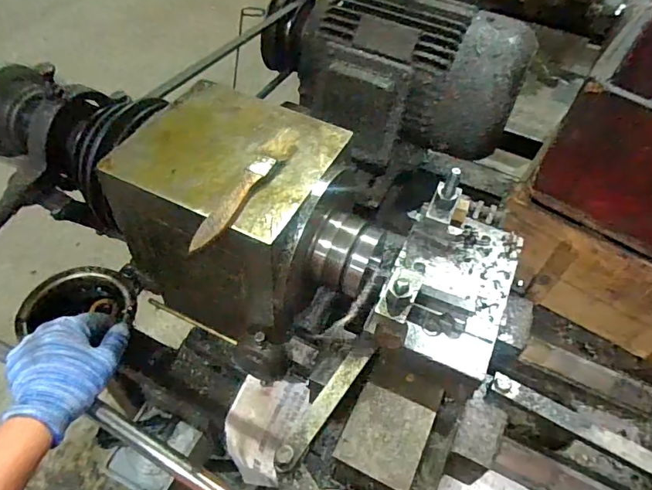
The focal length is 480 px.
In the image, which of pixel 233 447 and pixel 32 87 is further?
pixel 233 447

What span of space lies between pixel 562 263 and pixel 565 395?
0.179 metres

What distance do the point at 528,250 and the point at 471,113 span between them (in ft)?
0.642

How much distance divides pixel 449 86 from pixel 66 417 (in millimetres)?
557

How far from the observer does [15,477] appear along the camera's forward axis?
35.4 cm

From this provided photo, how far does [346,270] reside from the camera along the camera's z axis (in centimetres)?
42.7

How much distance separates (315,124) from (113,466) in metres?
0.488

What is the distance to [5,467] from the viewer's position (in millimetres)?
348

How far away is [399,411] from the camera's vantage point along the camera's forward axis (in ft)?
1.406

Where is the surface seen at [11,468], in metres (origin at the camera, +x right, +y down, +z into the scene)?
(-0.233, 0.165, 0.351)

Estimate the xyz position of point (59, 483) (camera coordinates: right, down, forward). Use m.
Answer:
(-0.661, 0.592, 1.180)

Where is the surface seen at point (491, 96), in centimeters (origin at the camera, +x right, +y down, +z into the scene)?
(20.9, -18.7, 60.4)

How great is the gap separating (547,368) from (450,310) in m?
0.167

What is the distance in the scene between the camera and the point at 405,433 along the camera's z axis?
1.366 ft

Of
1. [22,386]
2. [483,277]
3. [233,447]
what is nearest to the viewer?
[22,386]

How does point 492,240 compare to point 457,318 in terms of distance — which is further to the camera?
point 492,240

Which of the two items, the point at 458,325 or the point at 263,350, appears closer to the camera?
the point at 458,325

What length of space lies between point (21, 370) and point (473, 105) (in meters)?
0.577

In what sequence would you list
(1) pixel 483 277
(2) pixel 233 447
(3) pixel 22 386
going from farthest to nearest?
(2) pixel 233 447 > (1) pixel 483 277 > (3) pixel 22 386

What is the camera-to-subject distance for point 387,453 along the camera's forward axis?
1.328 feet

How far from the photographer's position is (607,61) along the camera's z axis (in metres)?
0.502

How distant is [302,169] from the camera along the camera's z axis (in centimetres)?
41.6

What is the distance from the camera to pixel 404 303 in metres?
0.403
